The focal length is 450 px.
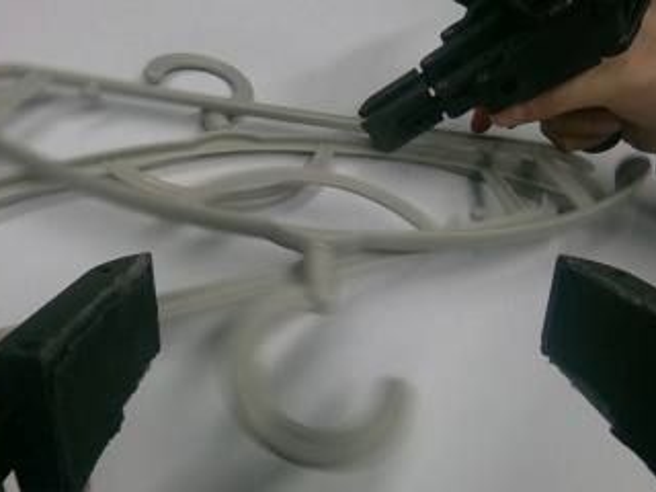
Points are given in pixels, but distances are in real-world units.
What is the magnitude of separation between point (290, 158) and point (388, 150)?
0.057m

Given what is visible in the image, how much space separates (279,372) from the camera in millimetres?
180

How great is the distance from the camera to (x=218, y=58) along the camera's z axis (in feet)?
0.973

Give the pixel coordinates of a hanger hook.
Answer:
(316, 447)

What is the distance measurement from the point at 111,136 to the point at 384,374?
0.600 ft

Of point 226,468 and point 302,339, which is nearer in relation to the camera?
point 226,468

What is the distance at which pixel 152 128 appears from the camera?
9.54 inches

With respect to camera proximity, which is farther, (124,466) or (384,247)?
(384,247)

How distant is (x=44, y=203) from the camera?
0.195 metres

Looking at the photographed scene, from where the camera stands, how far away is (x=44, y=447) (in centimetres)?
6.0

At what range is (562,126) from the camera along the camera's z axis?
0.263 meters

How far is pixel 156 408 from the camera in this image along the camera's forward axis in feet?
0.520

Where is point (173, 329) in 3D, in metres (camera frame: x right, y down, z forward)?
(-0.063, 0.034, 0.178)

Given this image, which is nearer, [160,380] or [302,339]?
[160,380]

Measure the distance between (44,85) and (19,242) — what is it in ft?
0.358

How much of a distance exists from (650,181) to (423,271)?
234 millimetres

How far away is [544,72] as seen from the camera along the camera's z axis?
20.7 cm

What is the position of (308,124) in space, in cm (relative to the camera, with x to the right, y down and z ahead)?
(-1.2, -7.5, 27.3)
